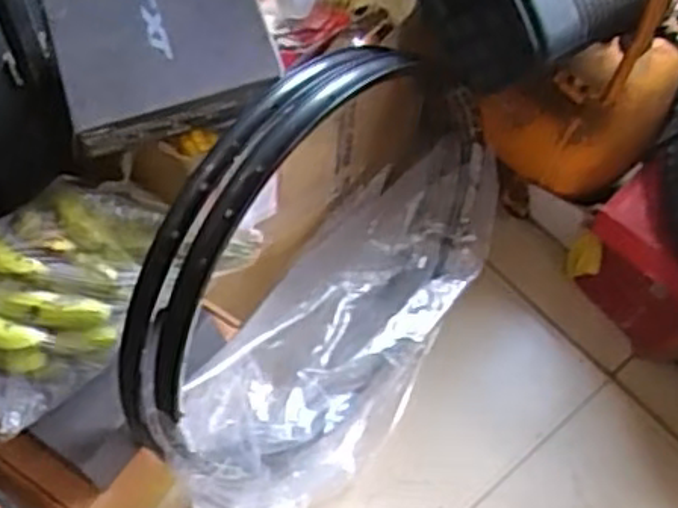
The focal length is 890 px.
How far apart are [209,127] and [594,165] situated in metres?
0.638

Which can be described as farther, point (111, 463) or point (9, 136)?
point (9, 136)

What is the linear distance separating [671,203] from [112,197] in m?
0.802

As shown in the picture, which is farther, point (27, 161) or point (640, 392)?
point (640, 392)

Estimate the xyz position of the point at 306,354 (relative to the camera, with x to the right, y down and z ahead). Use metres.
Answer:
(-0.046, 0.142, 1.255)

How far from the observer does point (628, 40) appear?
1.213 m

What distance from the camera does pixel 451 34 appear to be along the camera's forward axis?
3.574 feet

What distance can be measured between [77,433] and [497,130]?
734 millimetres

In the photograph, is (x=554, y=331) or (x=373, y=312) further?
(x=554, y=331)

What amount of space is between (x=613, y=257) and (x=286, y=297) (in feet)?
1.778

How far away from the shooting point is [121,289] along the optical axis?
978mm

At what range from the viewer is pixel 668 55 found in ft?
4.148

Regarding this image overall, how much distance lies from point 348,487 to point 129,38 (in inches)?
27.72

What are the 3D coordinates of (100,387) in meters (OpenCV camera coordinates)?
(-0.275, 0.155, 1.022)

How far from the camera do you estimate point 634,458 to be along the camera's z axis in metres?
1.352

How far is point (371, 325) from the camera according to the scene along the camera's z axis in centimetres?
128.4

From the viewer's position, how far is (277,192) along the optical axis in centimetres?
110.8

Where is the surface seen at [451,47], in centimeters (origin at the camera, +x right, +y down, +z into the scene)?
(13.8, -25.3, 109.7)

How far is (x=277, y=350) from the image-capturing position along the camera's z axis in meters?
1.241

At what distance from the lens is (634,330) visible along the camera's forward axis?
1.406 meters

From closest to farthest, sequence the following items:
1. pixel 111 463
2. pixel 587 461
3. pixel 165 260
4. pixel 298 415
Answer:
pixel 165 260 → pixel 111 463 → pixel 298 415 → pixel 587 461

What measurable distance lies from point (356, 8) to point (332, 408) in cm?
54.2

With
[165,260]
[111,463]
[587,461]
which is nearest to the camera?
[165,260]
